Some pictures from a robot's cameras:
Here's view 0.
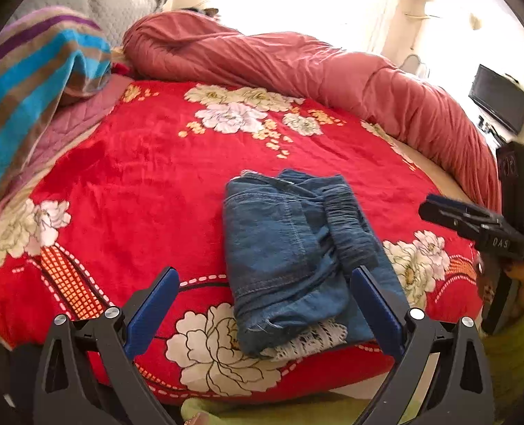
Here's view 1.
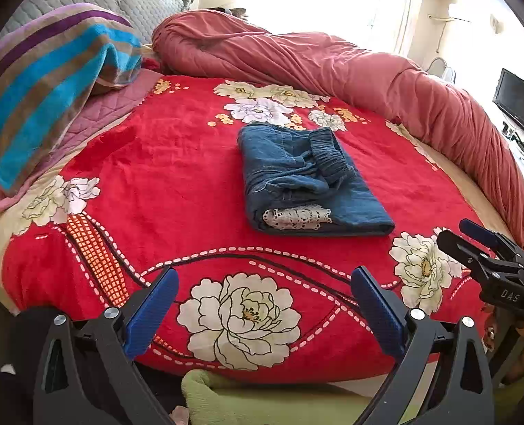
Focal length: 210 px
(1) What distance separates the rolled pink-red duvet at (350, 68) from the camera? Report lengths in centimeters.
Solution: 56.5 centimeters
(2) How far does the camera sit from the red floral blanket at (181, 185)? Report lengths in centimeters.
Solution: 25.3 centimeters
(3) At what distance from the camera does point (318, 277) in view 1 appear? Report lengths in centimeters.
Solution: 19.5 centimeters
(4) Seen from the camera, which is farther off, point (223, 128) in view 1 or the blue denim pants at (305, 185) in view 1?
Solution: point (223, 128) in view 1
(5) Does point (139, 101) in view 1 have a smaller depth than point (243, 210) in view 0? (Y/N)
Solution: N
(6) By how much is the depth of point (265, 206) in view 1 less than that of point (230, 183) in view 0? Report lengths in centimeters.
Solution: 3.6 centimeters
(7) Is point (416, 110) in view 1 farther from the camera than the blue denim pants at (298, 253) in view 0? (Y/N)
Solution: Y
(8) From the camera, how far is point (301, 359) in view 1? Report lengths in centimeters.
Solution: 14.7 centimeters
